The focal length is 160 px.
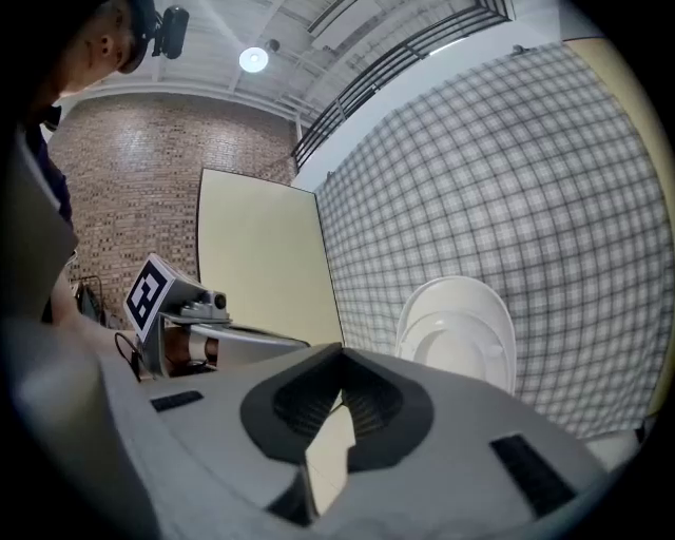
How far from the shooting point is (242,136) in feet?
7.198

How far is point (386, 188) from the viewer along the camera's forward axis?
2.346 feet

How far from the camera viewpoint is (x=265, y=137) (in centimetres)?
253.5

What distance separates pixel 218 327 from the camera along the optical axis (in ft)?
0.399

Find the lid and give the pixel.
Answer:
[460, 331]

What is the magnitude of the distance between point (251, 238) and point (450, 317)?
1.020 m

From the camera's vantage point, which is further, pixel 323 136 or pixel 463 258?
pixel 323 136

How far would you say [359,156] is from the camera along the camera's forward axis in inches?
32.51

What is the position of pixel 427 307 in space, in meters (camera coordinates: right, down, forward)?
(0.259, 0.116, 0.420)

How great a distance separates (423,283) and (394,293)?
0.549ft

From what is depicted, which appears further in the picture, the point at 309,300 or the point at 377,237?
the point at 309,300

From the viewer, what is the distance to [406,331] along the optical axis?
0.445m

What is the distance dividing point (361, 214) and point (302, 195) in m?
0.588

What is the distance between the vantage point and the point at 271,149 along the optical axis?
2626 millimetres

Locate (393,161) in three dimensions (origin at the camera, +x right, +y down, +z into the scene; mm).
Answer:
(264, -505, 654)

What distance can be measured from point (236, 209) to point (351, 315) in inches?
40.25

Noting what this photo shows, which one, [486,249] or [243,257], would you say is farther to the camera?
[243,257]

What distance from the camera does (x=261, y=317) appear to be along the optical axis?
839 millimetres
